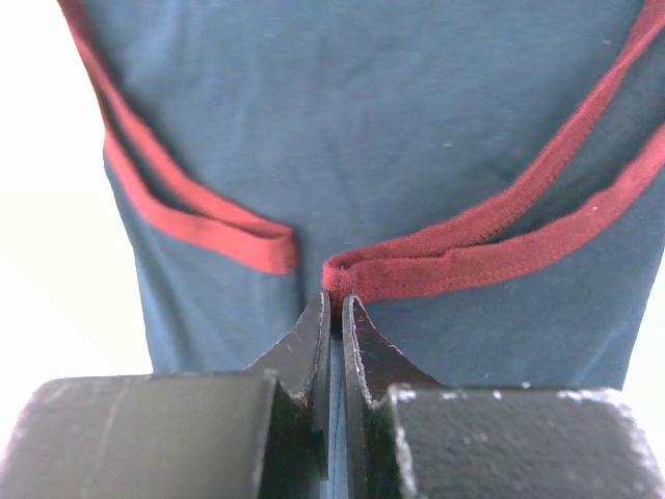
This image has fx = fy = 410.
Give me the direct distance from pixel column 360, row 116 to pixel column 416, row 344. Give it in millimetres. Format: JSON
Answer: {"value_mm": 105}
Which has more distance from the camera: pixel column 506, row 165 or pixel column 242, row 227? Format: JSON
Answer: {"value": "pixel column 242, row 227"}
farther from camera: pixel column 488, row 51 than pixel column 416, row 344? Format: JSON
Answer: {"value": false}
